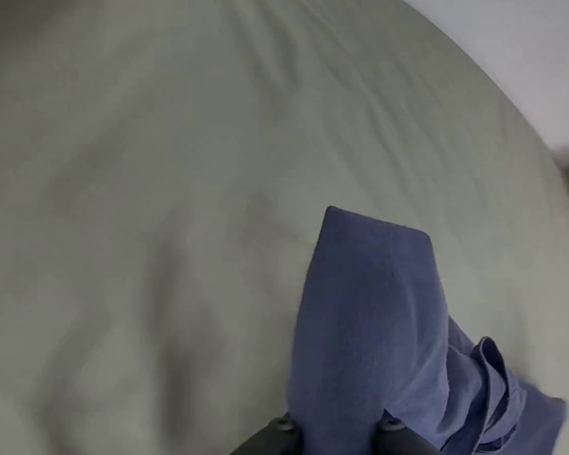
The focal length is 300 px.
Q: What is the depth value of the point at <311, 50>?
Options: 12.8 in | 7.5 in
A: 12.8 in
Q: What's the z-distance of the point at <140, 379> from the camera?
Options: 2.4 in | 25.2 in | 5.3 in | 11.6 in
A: 5.3 in
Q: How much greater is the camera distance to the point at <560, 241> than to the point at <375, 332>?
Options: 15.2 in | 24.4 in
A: 15.2 in
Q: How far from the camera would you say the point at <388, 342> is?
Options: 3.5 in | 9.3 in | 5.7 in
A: 3.5 in
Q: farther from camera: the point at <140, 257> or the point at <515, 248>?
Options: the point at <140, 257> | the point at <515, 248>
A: the point at <515, 248>
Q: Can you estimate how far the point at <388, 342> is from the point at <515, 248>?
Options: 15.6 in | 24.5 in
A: 15.6 in
